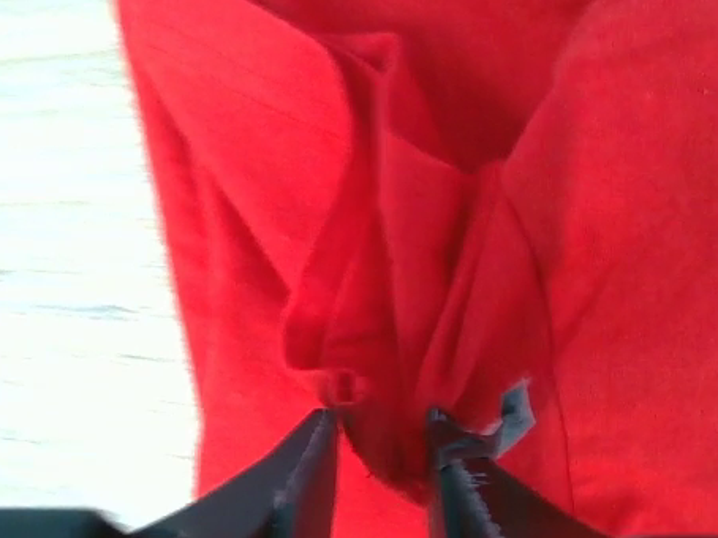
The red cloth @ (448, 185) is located 6 centimetres from the end effector's fingertips.
